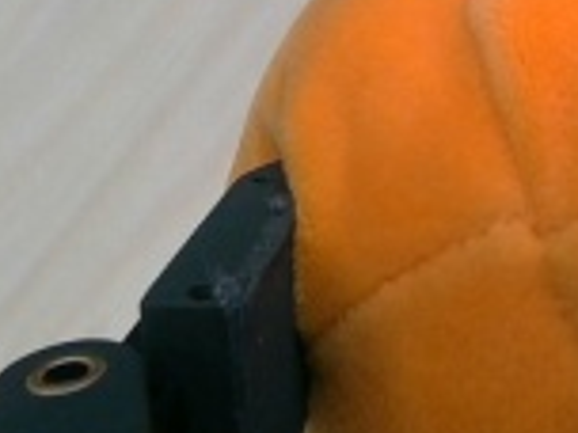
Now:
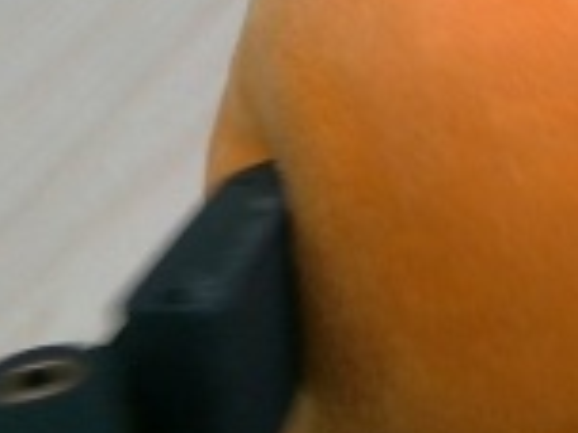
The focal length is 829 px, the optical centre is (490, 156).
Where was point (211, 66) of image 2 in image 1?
[219, 102]
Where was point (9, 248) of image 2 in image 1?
[53, 283]
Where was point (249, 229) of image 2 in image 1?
on the gripper
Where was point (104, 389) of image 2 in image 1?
on the gripper
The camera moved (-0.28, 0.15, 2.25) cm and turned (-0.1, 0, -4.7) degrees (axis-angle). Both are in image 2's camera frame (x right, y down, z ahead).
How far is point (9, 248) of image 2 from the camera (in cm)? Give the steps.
In image 1: (53, 283)
Lens distortion: small
Corrected for the turn = (53, 283) rotated by (0.1, 0, 4.7) degrees = (44, 245)
Shift in x = 44 − 9 = 35 px
Pixels from centre = 44 − 490 = -446 px
Depth = (focal length × move right − pixels from centre × move ahead) / shift = (829 × (-0.28) − (-446) × 2.25) / 35 = (-232.12 − (-1003.5)) / 35 = 771.38 / 35 = 22.0 cm
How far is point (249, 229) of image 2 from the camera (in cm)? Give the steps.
In image 1: it moves with the camera, so can't triangulate
Depth ≈ 7.8 cm
